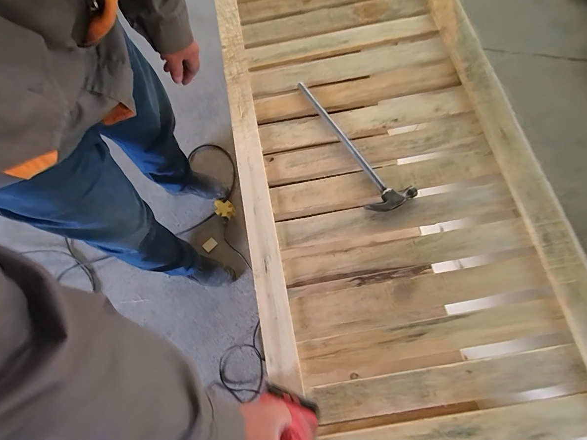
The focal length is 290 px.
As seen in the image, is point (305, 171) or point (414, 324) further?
point (305, 171)

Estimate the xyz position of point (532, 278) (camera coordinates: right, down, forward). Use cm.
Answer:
(45.9, 11.5, 57.9)

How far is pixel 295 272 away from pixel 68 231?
1.521 feet

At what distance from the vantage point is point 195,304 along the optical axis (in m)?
1.07

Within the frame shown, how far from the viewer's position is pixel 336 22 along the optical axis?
0.79 meters

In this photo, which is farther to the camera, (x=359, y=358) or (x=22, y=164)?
(x=359, y=358)

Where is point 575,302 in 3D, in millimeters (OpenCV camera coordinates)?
(520, 155, 559)

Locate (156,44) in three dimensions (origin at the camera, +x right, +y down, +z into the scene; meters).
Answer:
(-0.257, -0.326, 0.537)

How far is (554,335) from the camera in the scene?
1.795ft

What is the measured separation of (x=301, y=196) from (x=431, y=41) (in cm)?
53.8

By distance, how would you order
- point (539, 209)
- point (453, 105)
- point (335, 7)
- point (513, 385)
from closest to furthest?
point (513, 385), point (539, 209), point (453, 105), point (335, 7)

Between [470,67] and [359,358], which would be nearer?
[359,358]

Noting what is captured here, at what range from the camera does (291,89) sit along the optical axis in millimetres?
719

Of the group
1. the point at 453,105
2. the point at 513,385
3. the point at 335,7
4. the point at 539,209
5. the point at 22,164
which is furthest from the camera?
the point at 335,7

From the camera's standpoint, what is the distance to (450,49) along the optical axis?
762 mm

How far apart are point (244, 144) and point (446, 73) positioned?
522mm

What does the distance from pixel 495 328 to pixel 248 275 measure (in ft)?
2.53

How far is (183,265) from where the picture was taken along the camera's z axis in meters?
0.94

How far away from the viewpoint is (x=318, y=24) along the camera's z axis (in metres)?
0.79

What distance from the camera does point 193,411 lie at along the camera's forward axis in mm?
304

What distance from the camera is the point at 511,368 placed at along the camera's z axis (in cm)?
52.5

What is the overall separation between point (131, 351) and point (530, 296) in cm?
68.2

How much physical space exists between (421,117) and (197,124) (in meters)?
0.98
